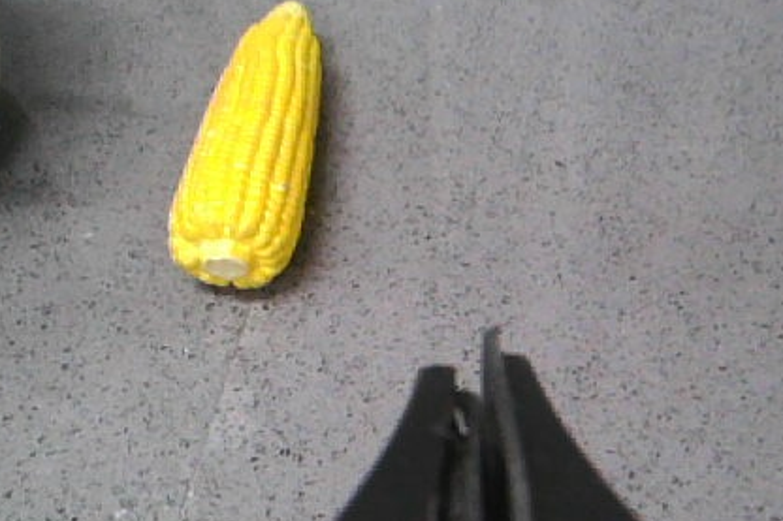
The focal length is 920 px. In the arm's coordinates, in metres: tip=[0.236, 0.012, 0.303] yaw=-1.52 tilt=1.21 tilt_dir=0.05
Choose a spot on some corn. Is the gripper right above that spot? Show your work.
Corn: at (241, 192)
Spot straight below the gripper: below the picture
Error right in the picture ≈ -0.090 m
Error up in the picture ≈ 0.200 m
Picture right, in the arm's axes = (cos(yaw), sin(yaw)) = (cos(-1.52), sin(-1.52)) = (0.051, -0.999)
Picture up, in the arm's axes = (-sin(yaw), cos(yaw)) = (0.999, 0.051)
Move = error right × picture right + error up × picture up = -0.090 × (0.051, -0.999) + 0.200 × (0.999, 0.051) = (0.195, 0.100) m
Goal = tip + move = (0.236, 0.012) + (0.195, 0.100) = (0.431, 0.112) m
Length of the move = √(0.195² + 0.100²) = 0.219 m
Lined up (within 0.02 m)? 0.219 ≥ 0.02, so no
